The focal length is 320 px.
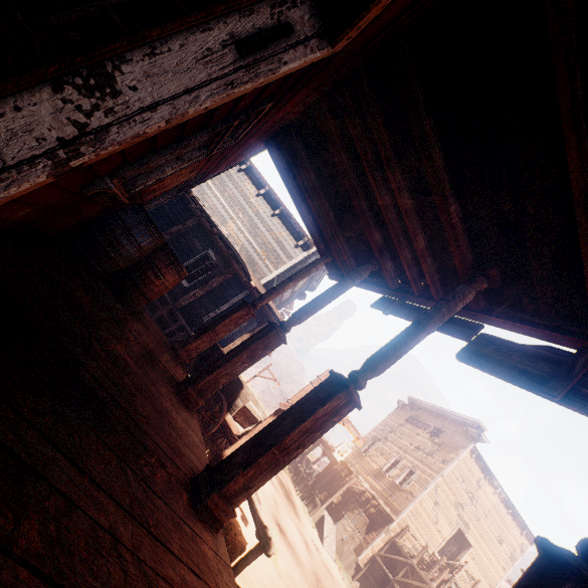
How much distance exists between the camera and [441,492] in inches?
805

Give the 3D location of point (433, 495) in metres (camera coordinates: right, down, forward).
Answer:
(8.93, 12.82, 20.28)

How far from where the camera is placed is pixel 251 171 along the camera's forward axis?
48.8 ft

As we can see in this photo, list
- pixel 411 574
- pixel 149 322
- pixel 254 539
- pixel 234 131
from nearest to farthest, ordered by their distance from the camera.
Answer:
1. pixel 234 131
2. pixel 149 322
3. pixel 254 539
4. pixel 411 574

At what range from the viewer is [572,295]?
9.96 ft

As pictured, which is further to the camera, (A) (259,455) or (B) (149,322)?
(B) (149,322)

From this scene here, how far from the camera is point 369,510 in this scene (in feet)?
71.0

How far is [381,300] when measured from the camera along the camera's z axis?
5.50 m

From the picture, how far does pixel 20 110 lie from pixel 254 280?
33.5ft

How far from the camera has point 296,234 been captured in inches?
563

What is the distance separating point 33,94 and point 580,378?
4.16 metres

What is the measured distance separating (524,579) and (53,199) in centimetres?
340

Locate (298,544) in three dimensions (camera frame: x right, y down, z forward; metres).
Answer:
(0.16, 8.70, 11.18)

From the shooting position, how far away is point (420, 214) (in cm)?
415

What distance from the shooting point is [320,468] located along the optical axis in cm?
4435

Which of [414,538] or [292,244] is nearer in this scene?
[292,244]

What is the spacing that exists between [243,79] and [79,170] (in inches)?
45.0

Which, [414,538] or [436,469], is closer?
[414,538]

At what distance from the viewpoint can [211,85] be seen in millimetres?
1471

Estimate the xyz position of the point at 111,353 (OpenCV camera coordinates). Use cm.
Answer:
(-170, 55, 304)

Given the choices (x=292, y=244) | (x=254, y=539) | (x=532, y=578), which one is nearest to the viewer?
(x=532, y=578)

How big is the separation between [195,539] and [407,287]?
14.2ft

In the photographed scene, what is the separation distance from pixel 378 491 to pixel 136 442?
25.1 m
